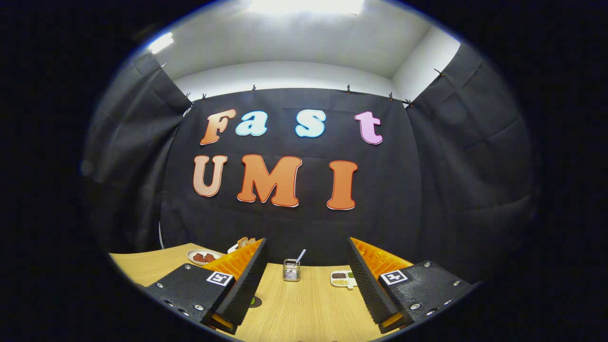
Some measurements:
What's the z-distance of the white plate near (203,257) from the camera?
21.1 inches
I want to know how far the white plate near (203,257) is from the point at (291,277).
18.0 inches
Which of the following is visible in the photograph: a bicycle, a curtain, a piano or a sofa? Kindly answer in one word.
Curtain
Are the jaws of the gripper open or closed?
The jaws of the gripper are open.
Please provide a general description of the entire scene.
A two-jawed gripper with orange inner surfaces extends over a light wooden table on which several small items rest. Behind the table, a black curtain displays large colourful letters that read "Fast UMI". A white wall and a ceiling with bright lights are visible above the curtain.
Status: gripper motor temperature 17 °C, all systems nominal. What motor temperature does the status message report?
17 °C
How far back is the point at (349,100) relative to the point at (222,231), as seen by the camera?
7.7 inches
